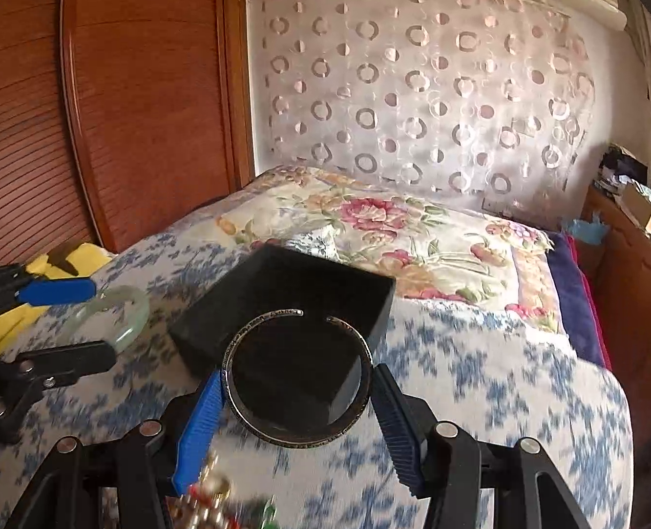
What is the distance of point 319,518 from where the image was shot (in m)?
0.133

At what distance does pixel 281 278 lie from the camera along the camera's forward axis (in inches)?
9.61

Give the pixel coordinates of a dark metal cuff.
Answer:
(298, 379)

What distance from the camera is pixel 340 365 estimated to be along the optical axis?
0.544 ft

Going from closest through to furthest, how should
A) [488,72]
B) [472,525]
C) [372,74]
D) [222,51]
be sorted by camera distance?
[472,525] → [222,51] → [488,72] → [372,74]

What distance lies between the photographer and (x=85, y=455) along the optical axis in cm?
5.0

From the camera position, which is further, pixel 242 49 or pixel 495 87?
pixel 242 49

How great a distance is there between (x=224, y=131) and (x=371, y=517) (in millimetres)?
1389

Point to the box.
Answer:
(285, 303)

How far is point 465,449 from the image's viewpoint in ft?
0.207

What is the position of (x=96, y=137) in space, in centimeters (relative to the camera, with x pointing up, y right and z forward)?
(40.6, -66.0, 64.4)

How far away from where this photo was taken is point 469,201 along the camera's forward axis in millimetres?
1874

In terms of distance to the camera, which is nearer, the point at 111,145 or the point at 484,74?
the point at 111,145

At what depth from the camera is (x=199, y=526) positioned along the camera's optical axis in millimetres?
110

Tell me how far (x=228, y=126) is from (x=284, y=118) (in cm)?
98.1

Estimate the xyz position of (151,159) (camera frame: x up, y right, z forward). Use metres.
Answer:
(0.384, -0.595, 0.883)

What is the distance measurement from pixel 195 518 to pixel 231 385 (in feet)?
0.344

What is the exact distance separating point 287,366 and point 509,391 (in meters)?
0.191

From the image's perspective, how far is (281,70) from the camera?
1.847 m
